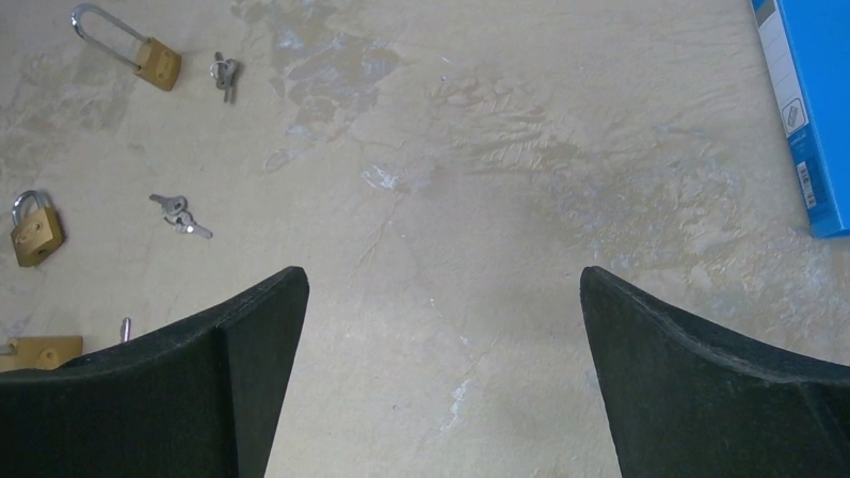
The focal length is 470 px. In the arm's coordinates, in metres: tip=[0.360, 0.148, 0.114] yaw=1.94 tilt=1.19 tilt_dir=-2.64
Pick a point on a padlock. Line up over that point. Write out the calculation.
Padlock: pixel (38, 237)
Going straight down, the gripper lands at: (503, 308)
Gap right in the image ≈ -0.345 m
Gap up in the image ≈ 0.059 m
Image right, in the arm's axes = (cos(yaw), sin(yaw)) = (cos(1.94), sin(1.94)) = (-0.361, 0.933)
Image up, in the arm's axes = (-sin(yaw), cos(yaw)) = (-0.933, -0.361)
Move = gap right × image right + gap up × image up = -0.345 × (-0.361, 0.933) + 0.059 × (-0.933, -0.361) = (0.069, -0.343) m
Goal = tip + move = (0.360, 0.148) + (0.069, -0.343) = (0.429, -0.195) m
Length of the move = √(0.069² + (-0.343)²) = 0.350 m
Lined up already (within 0.02 m)? 0.350 ≥ 0.02, so no
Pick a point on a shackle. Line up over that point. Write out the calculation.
Shackle: pixel (95, 43)
Going straight down, the gripper lands at: (503, 308)
Gap right in the image ≈ -0.283 m
Gap up in the image ≈ 0.192 m
Image right, in the arm's axes = (cos(yaw), sin(yaw)) = (cos(1.94), sin(1.94)) = (-0.361, 0.933)
Image up, in the arm's axes = (-sin(yaw), cos(yaw)) = (-0.933, -0.361)
Move = gap right × image right + gap up × image up = -0.283 × (-0.361, 0.933) + 0.192 × (-0.933, -0.361) = (-0.077, -0.333) m
Goal = tip + move = (0.360, 0.148) + (-0.077, -0.333) = (0.283, -0.185) m
Length of the move = √((-0.077)² + (-0.333)²) = 0.342 m
Lined up already (within 0.02 m)? 0.342 ≥ 0.02, so no
